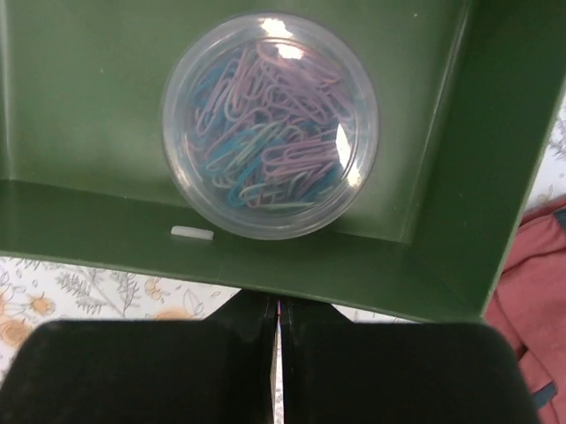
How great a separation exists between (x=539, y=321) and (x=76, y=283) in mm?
410

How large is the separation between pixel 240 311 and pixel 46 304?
30.7cm

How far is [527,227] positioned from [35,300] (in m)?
0.428

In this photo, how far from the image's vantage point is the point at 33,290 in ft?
1.001

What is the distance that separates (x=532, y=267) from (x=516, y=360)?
1.063ft

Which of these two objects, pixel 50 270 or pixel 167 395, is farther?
pixel 50 270

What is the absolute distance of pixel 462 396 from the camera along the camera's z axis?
2.9 cm

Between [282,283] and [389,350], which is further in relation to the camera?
[282,283]

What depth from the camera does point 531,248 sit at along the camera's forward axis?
0.948 feet

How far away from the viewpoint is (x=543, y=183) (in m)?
0.300

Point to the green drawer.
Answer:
[371, 274]

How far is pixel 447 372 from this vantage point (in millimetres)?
31

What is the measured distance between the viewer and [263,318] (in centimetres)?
8.0

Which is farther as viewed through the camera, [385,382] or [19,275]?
[19,275]

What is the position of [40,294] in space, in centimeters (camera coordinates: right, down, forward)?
(-21.7, 7.0, 30.6)

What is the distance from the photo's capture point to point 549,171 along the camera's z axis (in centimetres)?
29.8

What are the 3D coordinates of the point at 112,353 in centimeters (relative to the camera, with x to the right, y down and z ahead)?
(-1.6, 1.3, 3.2)

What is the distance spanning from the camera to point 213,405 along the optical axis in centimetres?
3.7
